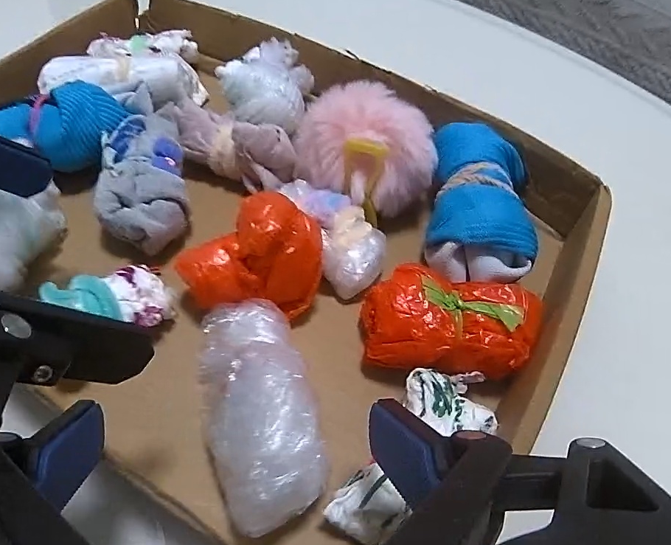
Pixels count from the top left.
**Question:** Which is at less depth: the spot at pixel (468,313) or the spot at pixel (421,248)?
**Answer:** The spot at pixel (468,313), it seems.

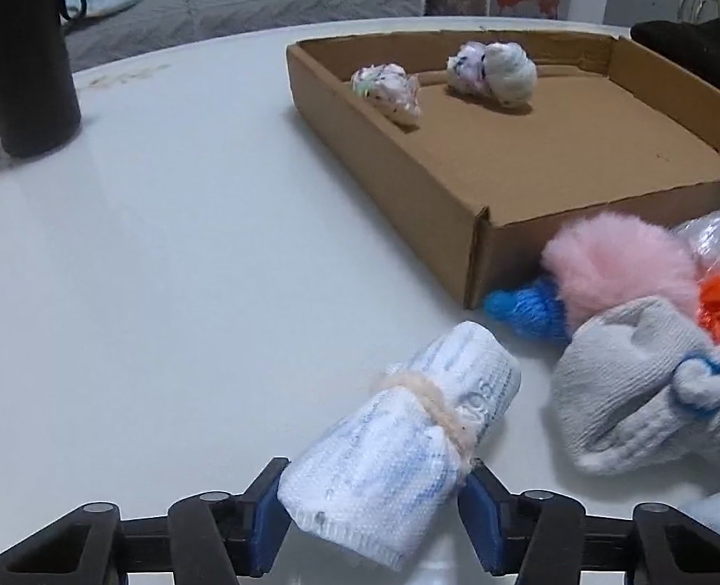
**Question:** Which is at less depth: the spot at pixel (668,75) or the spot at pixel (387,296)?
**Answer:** The spot at pixel (387,296), it seems.

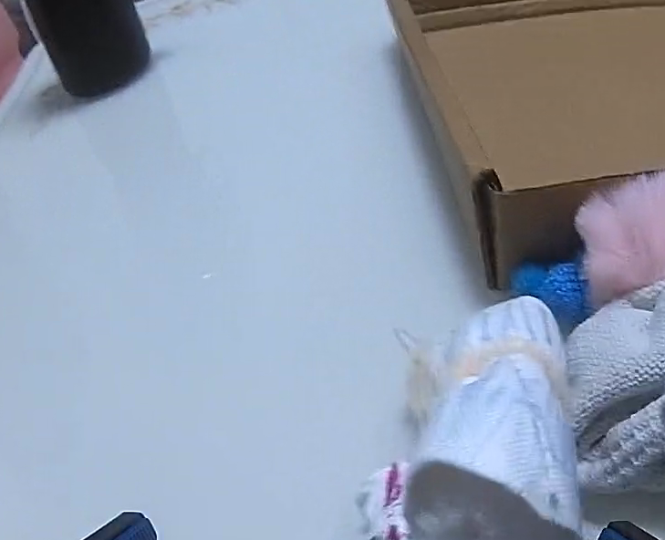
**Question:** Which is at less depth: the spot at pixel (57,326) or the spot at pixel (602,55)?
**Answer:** The spot at pixel (57,326), it seems.

